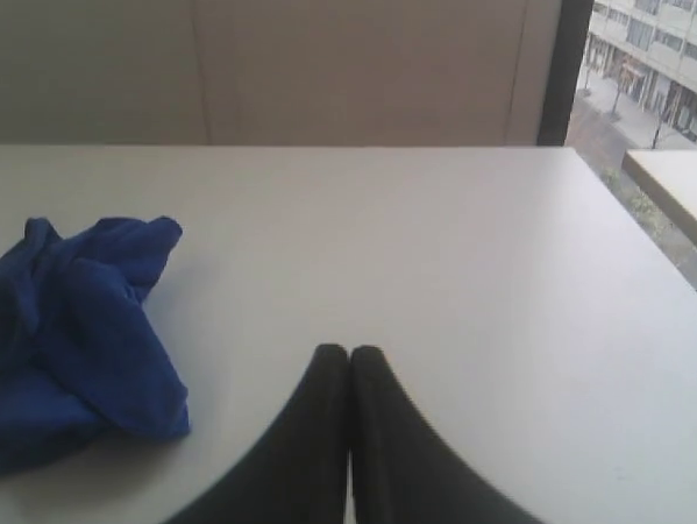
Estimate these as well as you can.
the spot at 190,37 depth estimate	958 millimetres
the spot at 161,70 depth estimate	980 millimetres
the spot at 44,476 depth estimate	320 millimetres
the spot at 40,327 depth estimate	332 millimetres
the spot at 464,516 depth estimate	64 millimetres
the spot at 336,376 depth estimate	101 millimetres
